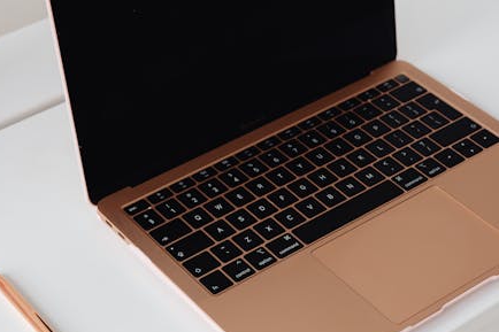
Operator: Tell me how far into the scene the keyboard key seen at (347, 211) sits, measured from the camera. No need to be exact.
Robot: The keyboard key seen at (347, 211) sits about 106 cm away.
